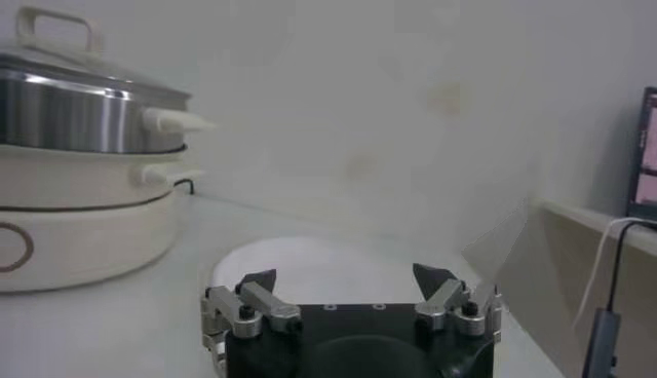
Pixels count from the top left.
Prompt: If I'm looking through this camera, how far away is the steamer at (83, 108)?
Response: 303 millimeters.

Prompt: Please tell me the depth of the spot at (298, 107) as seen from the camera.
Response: 717 millimeters.

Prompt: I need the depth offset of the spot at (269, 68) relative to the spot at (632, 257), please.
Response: 239 millimeters.

